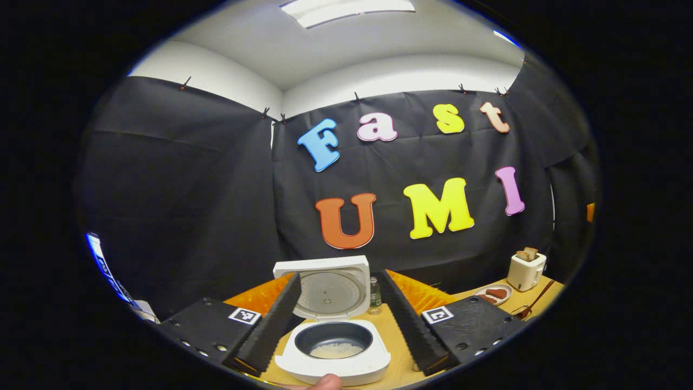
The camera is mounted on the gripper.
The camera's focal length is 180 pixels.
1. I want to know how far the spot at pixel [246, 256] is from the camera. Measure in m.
approximately 0.686 m
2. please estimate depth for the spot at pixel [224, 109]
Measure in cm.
approximately 68.2 cm
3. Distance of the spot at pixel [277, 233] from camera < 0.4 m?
no
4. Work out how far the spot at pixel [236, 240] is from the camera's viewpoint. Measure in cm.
approximately 67.2 cm
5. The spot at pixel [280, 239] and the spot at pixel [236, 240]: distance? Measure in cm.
approximately 26.3 cm
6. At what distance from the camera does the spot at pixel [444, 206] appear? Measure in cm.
approximately 71.6 cm
